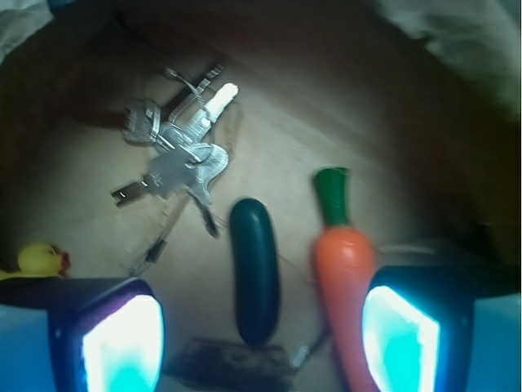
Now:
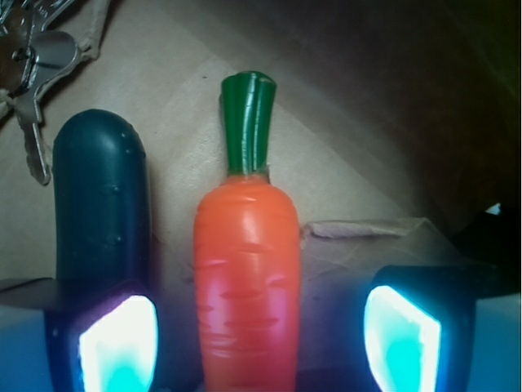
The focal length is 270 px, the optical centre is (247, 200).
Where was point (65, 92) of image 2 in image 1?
[220, 181]
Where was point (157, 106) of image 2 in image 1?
[274, 183]
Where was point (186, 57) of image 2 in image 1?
[287, 149]
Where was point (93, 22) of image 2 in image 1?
[228, 134]
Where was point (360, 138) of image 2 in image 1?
[400, 186]
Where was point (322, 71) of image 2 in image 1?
[372, 146]
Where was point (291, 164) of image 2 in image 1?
[358, 208]
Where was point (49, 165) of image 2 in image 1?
[218, 226]
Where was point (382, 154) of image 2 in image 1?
[414, 195]
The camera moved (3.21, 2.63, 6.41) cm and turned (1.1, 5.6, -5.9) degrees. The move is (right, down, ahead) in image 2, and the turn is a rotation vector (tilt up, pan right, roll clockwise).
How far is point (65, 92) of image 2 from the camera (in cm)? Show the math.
In image 1: (220, 181)
Lens distortion: too large to triangulate
Depth ≈ 8.6 cm
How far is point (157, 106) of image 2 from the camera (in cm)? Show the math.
In image 1: (274, 183)
Lens distortion: small
Corrected for the turn = (274, 183) rotated by (-1.1, -5.6, 5.9) degrees = (249, 190)
Disparity in x = 249 - 157 = 92 px
Pixels from centre = 249 - 247 = 2 px
Depth = (focal length * move right - pixels from centre * move ahead) / disparity = (270 * 3.21 - 2 * 6.41) / 92 = (866.7 - 12.82) / 92 = 853.88 / 92 = 9.3 cm
